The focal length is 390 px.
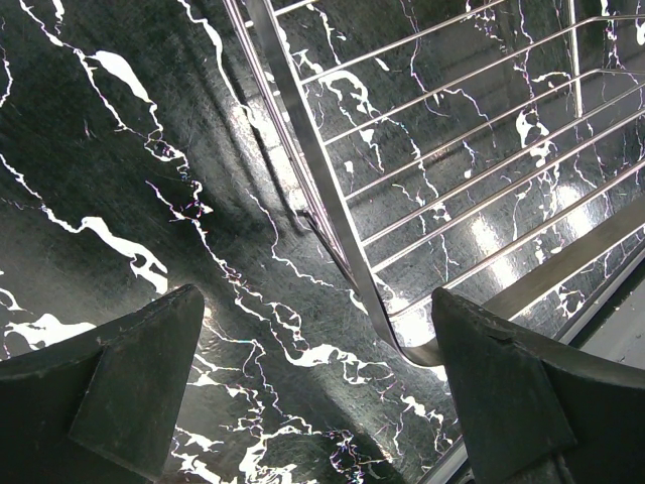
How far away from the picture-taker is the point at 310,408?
26.6 centimetres

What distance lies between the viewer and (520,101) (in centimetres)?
26.7

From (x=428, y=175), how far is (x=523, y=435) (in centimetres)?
19.1

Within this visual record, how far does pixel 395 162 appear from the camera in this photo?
0.241 m

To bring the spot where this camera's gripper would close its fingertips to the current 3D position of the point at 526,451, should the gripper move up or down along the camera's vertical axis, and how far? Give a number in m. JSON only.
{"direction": "down", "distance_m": 0.025}

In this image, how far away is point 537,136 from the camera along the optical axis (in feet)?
0.926

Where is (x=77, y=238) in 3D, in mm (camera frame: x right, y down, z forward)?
(-116, -3, 182)

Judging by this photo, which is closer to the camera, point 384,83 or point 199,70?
point 199,70

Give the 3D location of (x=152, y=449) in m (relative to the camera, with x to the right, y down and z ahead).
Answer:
(-0.046, 0.055, 0.105)

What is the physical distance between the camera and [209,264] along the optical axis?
0.693 feet

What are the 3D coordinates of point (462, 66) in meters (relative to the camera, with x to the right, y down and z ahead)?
(0.086, -0.111, 0.241)

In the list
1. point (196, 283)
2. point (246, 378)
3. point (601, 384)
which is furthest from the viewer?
point (246, 378)

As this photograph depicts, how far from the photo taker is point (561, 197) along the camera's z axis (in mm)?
311

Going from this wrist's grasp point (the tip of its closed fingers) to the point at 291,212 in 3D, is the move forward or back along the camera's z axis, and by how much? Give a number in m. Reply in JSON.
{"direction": "forward", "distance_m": 0.073}

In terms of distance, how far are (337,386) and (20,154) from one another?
0.220 metres

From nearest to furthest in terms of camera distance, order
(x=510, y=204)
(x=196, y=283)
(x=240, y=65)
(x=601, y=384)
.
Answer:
(x=601, y=384) → (x=240, y=65) → (x=196, y=283) → (x=510, y=204)

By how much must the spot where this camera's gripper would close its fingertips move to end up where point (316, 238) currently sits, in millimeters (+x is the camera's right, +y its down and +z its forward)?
(-2, -24, 84)

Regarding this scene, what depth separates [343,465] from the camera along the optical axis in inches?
11.53

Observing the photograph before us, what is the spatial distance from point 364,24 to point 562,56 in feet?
0.520

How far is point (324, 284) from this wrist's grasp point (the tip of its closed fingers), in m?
0.095

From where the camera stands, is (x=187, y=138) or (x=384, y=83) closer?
(x=187, y=138)

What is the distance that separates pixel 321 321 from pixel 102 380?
177 millimetres

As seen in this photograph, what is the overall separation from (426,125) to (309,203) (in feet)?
0.297

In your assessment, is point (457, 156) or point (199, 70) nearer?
point (199, 70)

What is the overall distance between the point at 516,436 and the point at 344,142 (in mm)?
173

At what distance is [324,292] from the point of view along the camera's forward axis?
0.805 ft

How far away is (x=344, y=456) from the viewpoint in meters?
0.291
